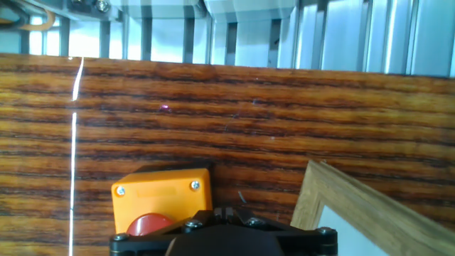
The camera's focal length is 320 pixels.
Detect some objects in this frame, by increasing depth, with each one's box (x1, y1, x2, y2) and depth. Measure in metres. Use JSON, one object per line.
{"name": "wooden picture frame", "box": [291, 161, 455, 255], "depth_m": 0.178}
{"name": "yellow emergency stop box", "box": [112, 164, 213, 233], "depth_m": 0.236}

